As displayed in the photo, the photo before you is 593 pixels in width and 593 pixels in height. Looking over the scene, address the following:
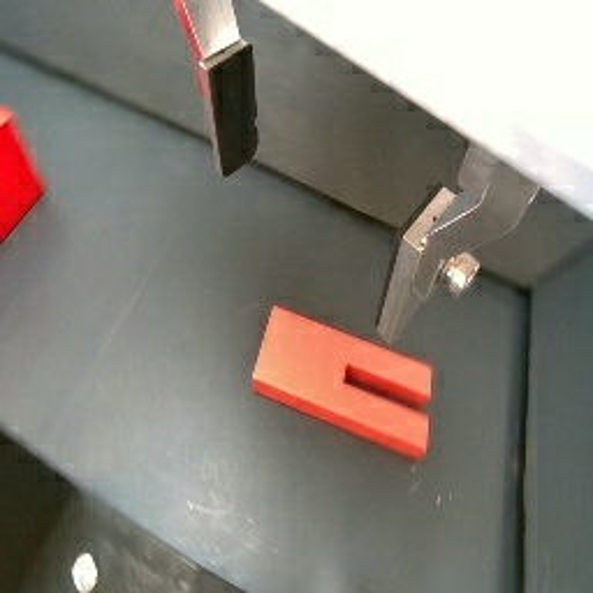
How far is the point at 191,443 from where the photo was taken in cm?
20.3

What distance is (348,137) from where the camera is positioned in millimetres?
271

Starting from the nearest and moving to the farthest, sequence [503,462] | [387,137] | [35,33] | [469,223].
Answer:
[469,223]
[503,462]
[387,137]
[35,33]

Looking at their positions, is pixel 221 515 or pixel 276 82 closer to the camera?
pixel 221 515

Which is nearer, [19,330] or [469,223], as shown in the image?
[469,223]

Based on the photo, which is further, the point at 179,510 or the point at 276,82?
the point at 276,82

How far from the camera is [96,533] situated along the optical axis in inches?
6.87

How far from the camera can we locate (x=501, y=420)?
8.71 inches

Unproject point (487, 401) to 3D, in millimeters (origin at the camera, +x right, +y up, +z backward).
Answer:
(125, -50, -226)

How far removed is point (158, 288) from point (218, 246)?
4.8 cm

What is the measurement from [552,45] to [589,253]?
0.791ft

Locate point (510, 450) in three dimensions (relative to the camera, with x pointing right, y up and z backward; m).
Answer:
(0.132, -0.069, -0.213)

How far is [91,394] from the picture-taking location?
0.691 ft

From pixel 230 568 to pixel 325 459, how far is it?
2.54 inches

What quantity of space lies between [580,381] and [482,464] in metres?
0.07

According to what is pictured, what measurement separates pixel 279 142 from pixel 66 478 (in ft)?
0.71

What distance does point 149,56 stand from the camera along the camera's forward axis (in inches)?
11.99

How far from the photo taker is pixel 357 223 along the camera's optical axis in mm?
282

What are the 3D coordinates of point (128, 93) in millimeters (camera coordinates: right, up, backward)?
(-142, 134, -316)

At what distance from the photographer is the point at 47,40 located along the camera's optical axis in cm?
32.9

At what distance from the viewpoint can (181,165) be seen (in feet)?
0.97

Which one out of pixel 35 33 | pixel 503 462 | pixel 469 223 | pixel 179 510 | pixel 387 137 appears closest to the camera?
pixel 469 223

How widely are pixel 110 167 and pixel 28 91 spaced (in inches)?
4.49
